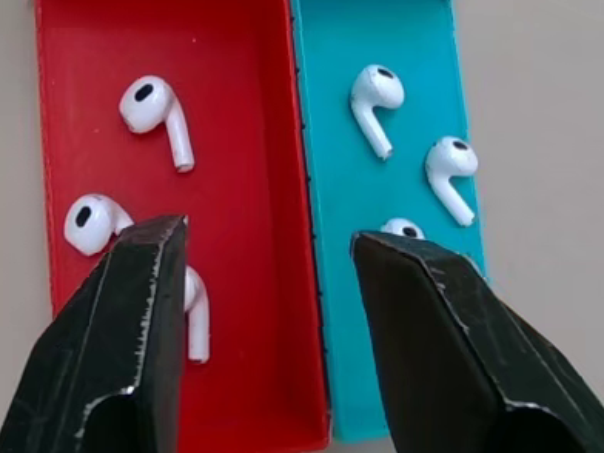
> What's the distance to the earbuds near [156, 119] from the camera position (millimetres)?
Looks like 192 millimetres.
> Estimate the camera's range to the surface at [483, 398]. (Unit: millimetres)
Close to 66 millimetres.
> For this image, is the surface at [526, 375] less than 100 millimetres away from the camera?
yes
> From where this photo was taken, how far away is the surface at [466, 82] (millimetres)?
Roughly 237 millimetres.
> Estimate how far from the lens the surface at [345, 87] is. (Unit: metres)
0.226 metres, roughly.
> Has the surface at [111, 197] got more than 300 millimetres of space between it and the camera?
no
